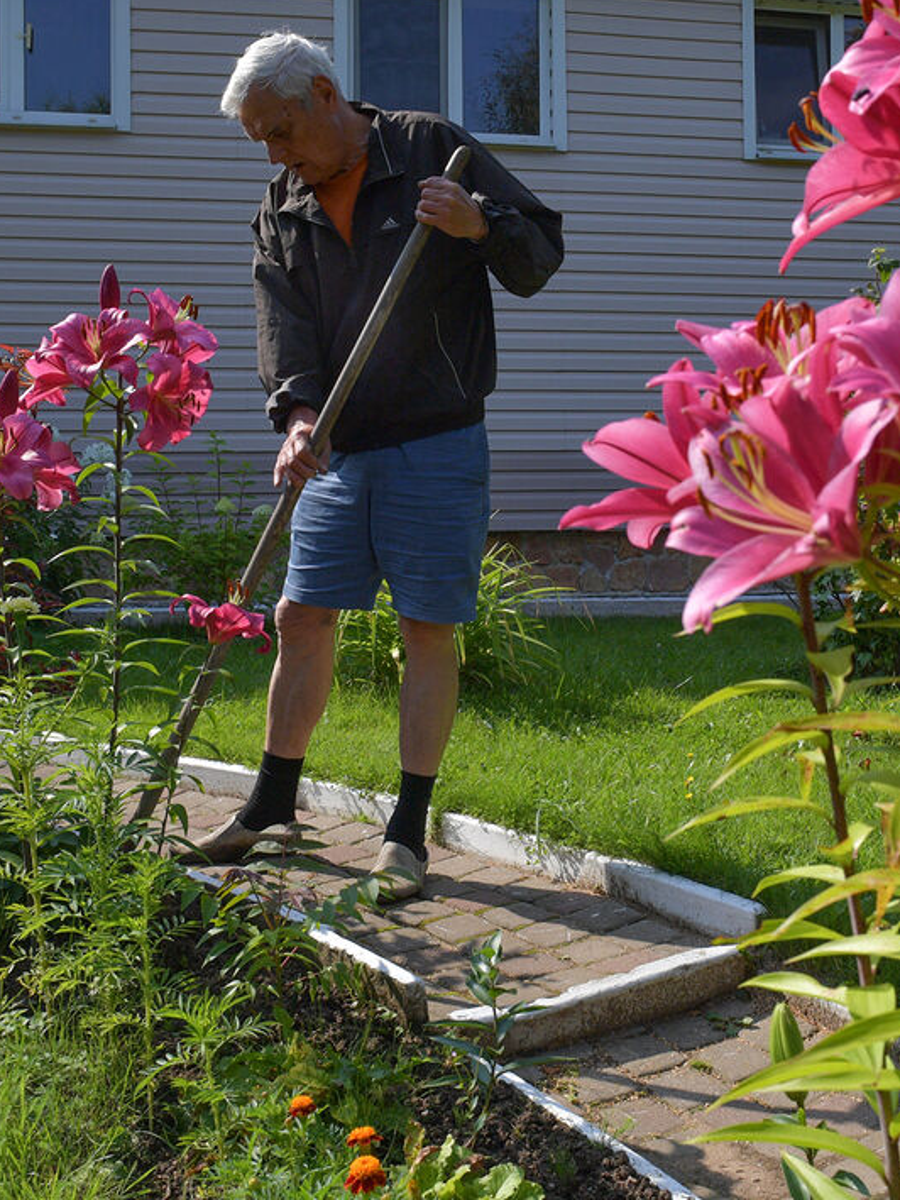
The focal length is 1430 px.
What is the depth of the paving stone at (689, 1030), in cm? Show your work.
Edge pixels: (657, 1037), (724, 1022)
Physical size ≈ 14.8 cm
Size in pixels = sqrt((724 - 657)^2 + (1037 - 1022)^2) = 69 px
Distance = focal length * physical size / size in pixels = 1430 * 14.8 / 69 = 306.7 cm
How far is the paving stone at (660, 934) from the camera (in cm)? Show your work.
Edge pixels: (621, 924), (700, 943)
Physical size ≈ 19.8 cm
Size in pixels = sqrt((700 - 621)^2 + (943 - 924)^2) = 81 px
Distance = focal length * physical size / size in pixels = 1430 * 19.8 / 81 = 349.6 cm
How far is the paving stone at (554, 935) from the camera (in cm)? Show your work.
Edge pixels: (509, 938), (588, 934)
Physical size ≈ 19.2 cm
Size in pixels = sqrt((588 - 509)^2 + (938 - 934)^2) = 79 px
Distance = focal length * physical size / size in pixels = 1430 * 19.2 / 79 = 347.5 cm
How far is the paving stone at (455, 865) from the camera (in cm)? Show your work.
Edge pixels: (429, 856), (488, 870)
Physical size ≈ 17.6 cm
Size in pixels = sqrt((488 - 429)^2 + (870 - 856)^2) = 61 px
Distance = focal length * physical size / size in pixels = 1430 * 17.6 / 61 = 412.6 cm
